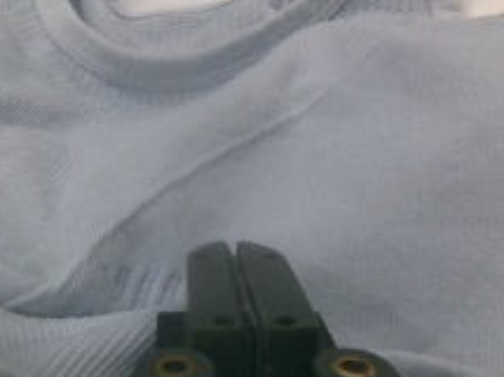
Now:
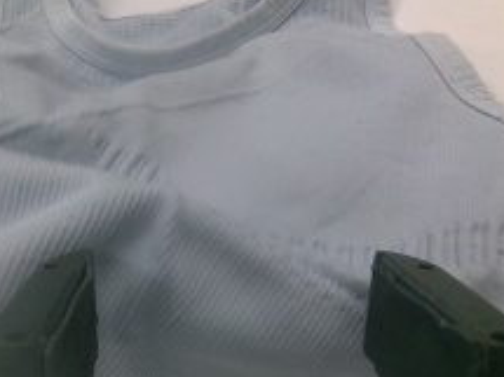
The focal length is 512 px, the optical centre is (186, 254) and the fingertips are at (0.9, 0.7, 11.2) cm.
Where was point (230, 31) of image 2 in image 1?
[267, 32]
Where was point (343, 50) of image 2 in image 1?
[413, 43]
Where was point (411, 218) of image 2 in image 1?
out of view
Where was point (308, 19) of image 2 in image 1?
[360, 14]
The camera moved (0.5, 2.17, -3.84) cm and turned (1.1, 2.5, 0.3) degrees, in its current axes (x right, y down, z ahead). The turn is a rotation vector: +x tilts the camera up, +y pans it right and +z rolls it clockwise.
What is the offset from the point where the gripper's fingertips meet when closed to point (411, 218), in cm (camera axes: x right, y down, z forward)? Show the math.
In image 1: out of view, so can't triangulate
Estimated depth: about 11.9 cm
Right of the camera = (x - centre x) * depth / focal length = (411 - 186) * 11.9 / 512 = 5.2 cm
Down from the camera = (y - centre y) * depth / focal length = (218 - 254) * 11.9 / 512 = -0.8 cm
Offset = (right, down, depth) - fingertips = (5.2, -0.8, 11.9) - (0.9, 0.7, 11.2) = (4.3, -1.5, 0.7) cm
Is that point where the fingertips would close? maybe
